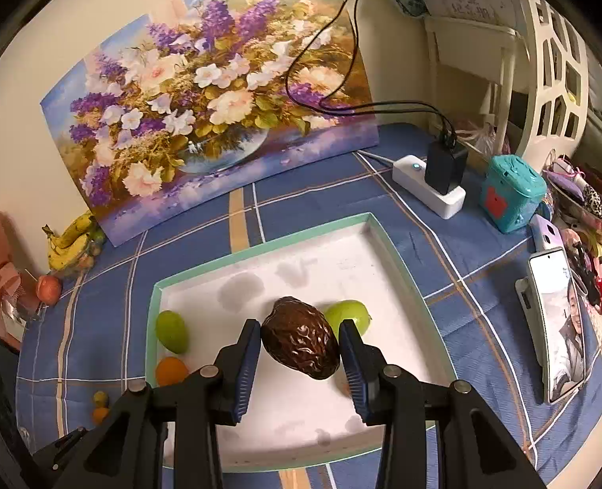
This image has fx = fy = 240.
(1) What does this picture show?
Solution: Two black gripper fingers hold a dark brown wrinkled object over a white tray with a green rim and some fruit in it, on a table with a blue checked cloth and a floral painting behind.
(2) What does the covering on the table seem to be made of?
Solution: It seems to be made of woven fabric.
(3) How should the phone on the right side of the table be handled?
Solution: Gently, by its edges, without pressing the screen.
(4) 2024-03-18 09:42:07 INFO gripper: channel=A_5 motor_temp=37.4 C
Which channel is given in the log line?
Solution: The log line gives the channel as A_5.
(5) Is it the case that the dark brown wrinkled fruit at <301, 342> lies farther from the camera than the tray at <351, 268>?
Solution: no
